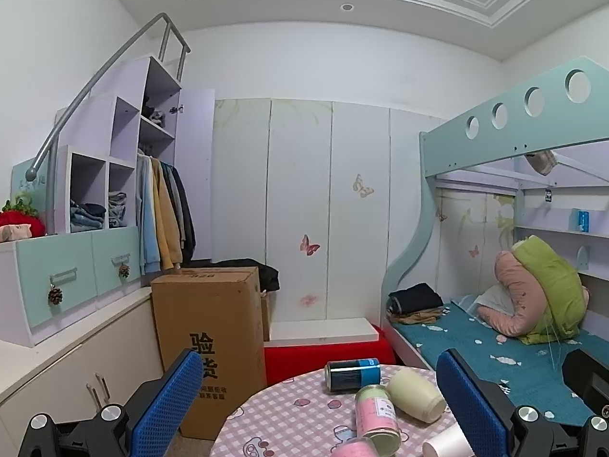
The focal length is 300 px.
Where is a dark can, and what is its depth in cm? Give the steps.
Pixel: (349, 375)
Endpoints: (324, 378), (380, 373)
Size in pixels = √((380 - 324)² + (378 - 373)²) = 56 px
Actual size ≈ 11.4 cm
Distance = focal length × actual size / size in pixels = 300 × 11.4 / 56 = 61.1 cm
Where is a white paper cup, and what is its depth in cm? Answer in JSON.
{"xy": [445, 449], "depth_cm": 33.4}
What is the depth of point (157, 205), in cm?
121.1
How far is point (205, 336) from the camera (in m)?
1.127
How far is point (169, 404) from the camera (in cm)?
7.8
